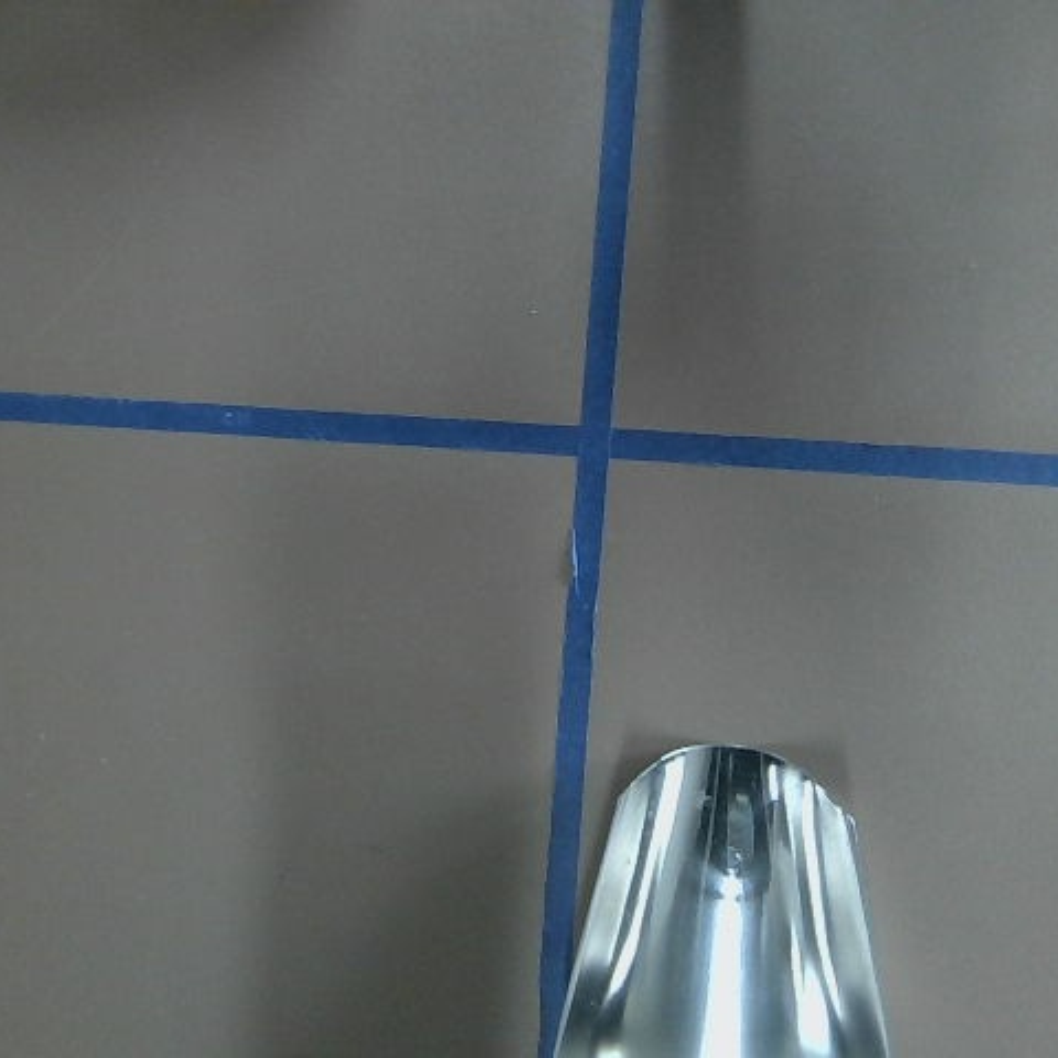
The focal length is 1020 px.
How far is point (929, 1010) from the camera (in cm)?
32.5
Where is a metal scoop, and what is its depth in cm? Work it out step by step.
Pixel: (724, 946)
Opposite edges: (591, 902), (862, 902)
Apparent span = 862 - 591 = 271 px
Real span ≈ 8.3 cm
Depth = focal length · real span / apparent span = 1020 · 8.3 / 271 = 31.2 cm
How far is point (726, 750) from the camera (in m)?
0.326
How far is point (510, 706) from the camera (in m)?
0.338
